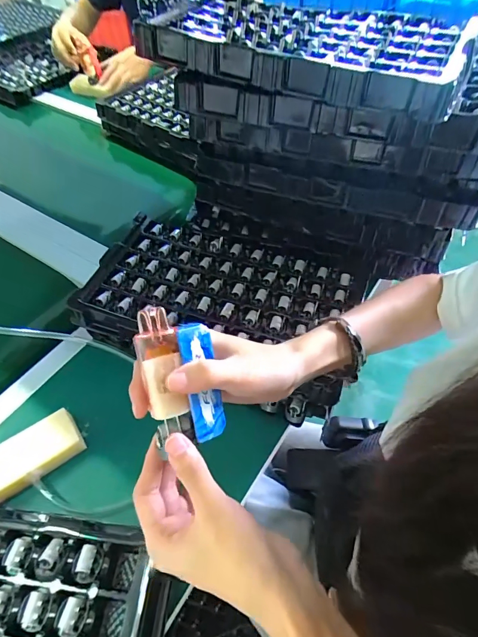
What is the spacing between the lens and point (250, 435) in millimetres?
429

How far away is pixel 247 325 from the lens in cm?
47.0

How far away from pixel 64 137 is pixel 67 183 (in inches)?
19.76

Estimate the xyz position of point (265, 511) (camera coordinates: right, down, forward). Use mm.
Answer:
(33, 239, 467)

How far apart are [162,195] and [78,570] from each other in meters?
0.738

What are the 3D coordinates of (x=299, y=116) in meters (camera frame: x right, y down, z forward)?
(0.064, -0.214, 0.402)

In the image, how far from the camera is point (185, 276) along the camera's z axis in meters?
0.527

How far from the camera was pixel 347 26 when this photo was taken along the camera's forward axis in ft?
1.412

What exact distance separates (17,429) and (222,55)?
0.488 meters

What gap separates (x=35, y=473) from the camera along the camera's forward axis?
408 mm

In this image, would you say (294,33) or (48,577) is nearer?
(48,577)

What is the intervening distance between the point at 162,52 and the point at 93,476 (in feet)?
1.630

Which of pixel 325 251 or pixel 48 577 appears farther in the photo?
pixel 325 251

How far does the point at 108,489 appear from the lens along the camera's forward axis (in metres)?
0.429

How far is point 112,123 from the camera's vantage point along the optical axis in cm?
84.8

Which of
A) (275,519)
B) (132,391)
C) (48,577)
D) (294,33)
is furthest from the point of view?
(275,519)

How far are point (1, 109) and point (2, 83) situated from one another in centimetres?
6.4

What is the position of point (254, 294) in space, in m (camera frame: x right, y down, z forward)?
(0.020, -0.032, 0.501)

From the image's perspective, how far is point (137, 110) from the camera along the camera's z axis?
32.61 inches

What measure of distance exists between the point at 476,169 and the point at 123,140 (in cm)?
72.1

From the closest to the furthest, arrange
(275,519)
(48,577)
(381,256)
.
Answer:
(48,577), (275,519), (381,256)

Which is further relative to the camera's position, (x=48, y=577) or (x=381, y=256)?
(x=381, y=256)

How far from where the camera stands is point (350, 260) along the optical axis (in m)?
0.541
